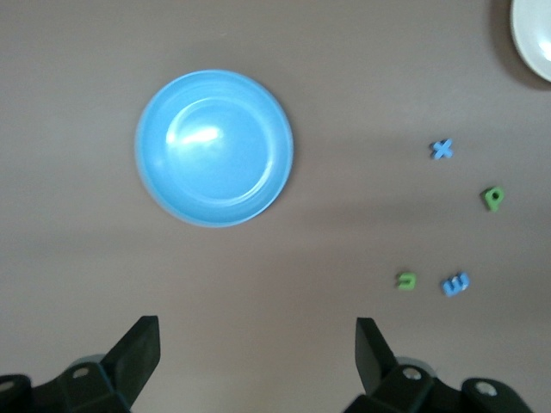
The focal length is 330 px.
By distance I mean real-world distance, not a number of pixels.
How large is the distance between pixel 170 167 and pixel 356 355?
14.57 inches

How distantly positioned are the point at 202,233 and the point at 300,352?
0.794 ft

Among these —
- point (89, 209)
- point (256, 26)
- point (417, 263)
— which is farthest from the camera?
point (417, 263)

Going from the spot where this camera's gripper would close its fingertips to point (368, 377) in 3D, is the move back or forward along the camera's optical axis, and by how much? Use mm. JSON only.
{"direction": "back", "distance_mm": 37}

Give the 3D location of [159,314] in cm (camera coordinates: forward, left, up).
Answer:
(50.3, 17.9, -15.8)

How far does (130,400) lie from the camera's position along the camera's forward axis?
125mm

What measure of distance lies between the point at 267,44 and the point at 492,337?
55.8 cm

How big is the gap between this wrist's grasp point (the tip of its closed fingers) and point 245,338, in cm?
37.9

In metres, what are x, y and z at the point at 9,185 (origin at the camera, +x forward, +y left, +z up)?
(0.454, 0.369, 0.034)

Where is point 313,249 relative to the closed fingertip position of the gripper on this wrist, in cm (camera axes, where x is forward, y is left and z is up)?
(32.4, -6.2, 0.4)

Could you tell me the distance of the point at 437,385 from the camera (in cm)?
10.2

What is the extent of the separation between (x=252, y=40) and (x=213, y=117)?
0.362 feet

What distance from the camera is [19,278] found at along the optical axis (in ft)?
1.59

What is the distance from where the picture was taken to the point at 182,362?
521 mm

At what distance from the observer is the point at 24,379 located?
0.333ft

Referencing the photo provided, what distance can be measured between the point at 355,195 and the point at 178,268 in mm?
276

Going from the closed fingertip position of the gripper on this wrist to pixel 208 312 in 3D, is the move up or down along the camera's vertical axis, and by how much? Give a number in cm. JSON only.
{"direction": "down", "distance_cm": 9.3}

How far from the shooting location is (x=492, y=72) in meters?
0.44

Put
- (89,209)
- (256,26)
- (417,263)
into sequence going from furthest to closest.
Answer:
1. (417,263)
2. (89,209)
3. (256,26)

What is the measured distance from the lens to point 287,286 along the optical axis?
49.9 cm

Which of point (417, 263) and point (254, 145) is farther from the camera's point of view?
point (417, 263)

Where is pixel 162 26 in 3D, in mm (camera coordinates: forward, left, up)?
(418, 147, 233)

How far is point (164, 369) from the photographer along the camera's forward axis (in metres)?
0.52

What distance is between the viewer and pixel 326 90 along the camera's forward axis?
0.44m

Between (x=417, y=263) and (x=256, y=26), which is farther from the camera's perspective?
(x=417, y=263)

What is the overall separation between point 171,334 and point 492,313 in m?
0.50

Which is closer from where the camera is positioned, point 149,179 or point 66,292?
point 149,179
